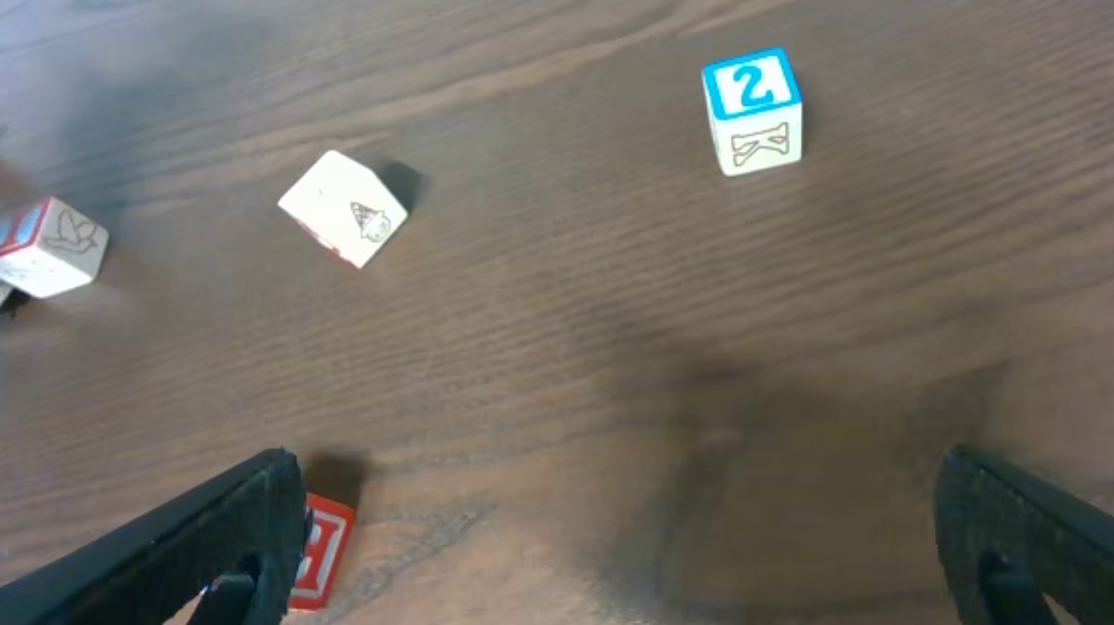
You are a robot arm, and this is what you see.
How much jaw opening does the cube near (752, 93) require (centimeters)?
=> 3.1 cm
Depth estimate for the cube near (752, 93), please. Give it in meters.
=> 0.222 m
